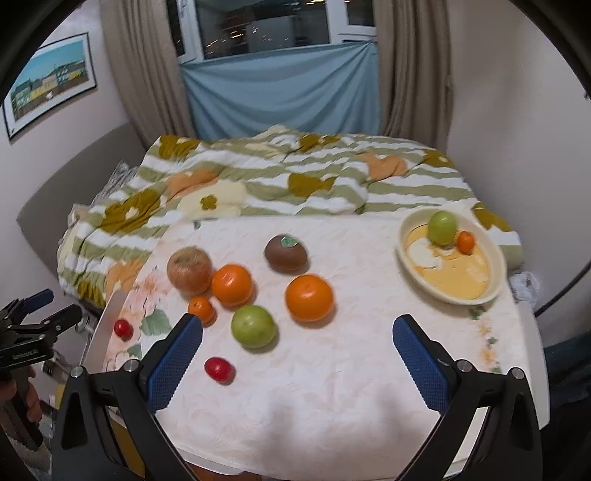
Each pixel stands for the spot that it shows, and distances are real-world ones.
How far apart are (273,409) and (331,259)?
0.731 feet

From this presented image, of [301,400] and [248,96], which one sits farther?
[248,96]

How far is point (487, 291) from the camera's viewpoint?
0.24 m

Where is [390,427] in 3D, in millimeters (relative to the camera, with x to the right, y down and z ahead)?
(100, 183, 171)

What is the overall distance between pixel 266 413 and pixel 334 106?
1586 mm

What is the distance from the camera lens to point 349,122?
1.33 metres

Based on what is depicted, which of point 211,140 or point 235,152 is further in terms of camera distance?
point 211,140

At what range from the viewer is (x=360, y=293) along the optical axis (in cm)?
29.3

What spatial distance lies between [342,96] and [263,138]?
0.62 metres

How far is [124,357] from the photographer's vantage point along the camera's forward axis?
0.24 meters

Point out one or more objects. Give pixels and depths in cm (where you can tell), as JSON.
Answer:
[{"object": "green fruit", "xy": [442, 226], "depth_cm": 29.9}, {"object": "table", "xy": [332, 388], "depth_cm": 21.4}, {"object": "green sticker", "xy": [290, 241], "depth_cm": 31.9}, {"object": "bowl", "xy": [495, 289]}]

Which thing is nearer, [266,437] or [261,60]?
[266,437]

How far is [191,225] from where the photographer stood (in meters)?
0.44

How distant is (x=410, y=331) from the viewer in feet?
0.29

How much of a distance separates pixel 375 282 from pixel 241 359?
0.672 ft

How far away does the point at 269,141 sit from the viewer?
1.12 meters

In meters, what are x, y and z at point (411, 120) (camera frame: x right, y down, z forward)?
(0.724, -0.834, 1.110)

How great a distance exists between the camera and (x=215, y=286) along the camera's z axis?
0.28m
